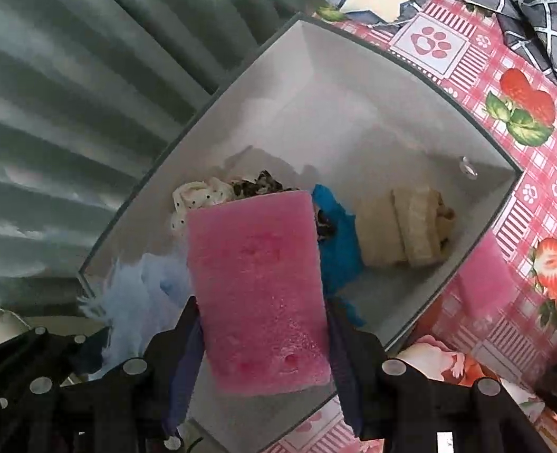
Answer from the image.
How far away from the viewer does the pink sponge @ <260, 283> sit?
~10.3 cm
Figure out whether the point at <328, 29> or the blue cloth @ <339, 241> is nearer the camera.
The point at <328, 29>
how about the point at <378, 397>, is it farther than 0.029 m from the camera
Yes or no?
Yes
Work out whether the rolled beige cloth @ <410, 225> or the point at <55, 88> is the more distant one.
The point at <55, 88>
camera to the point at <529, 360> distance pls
~22.3 cm
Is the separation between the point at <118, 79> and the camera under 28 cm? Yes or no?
No
